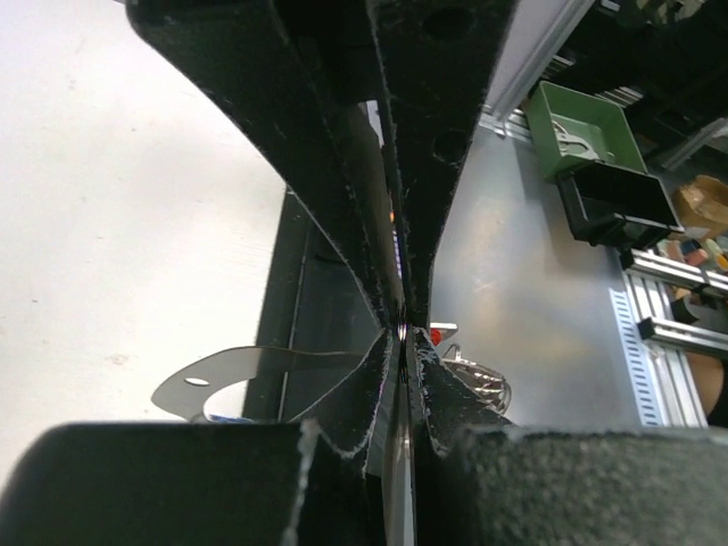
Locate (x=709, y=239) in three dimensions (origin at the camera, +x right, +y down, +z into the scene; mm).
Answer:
(1705, -167, 2271)

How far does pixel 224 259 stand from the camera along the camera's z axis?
54.8 centimetres

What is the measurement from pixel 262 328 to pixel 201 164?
22.0 centimetres

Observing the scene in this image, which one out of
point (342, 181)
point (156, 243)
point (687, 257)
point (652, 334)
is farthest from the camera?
point (687, 257)

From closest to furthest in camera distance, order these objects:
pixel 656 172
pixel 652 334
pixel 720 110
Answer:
pixel 652 334 < pixel 720 110 < pixel 656 172

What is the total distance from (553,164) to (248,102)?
76.2 cm

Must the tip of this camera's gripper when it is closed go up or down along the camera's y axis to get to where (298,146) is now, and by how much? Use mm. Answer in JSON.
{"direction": "up", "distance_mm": 47}

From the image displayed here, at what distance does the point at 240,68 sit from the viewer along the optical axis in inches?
3.55

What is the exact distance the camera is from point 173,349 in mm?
481

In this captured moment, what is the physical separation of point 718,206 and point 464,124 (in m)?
2.65

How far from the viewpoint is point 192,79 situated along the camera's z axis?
93mm

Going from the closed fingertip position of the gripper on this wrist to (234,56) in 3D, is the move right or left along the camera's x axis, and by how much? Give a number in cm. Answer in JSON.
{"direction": "left", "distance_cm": 3.5}

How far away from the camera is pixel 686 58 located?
4.852 ft

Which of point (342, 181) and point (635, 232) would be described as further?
point (635, 232)

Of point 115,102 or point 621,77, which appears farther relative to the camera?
point 621,77

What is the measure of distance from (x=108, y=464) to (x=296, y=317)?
1.667 feet

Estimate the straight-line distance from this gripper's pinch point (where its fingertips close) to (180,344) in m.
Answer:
0.39

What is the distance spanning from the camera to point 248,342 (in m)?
0.51

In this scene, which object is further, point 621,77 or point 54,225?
point 621,77

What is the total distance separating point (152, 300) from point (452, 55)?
47.4cm

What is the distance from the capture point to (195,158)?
0.60 meters

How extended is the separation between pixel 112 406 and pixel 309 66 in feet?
1.41

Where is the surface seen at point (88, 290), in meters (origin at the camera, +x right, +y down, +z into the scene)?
(-0.257, 0.017, 0.486)

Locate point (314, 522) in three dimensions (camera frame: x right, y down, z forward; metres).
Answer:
(-0.004, 0.019, 0.037)

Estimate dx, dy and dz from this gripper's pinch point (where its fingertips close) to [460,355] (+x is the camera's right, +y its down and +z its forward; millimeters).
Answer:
(101, 77, 425)

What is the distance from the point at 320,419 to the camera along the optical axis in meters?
0.08

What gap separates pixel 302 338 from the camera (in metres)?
0.53
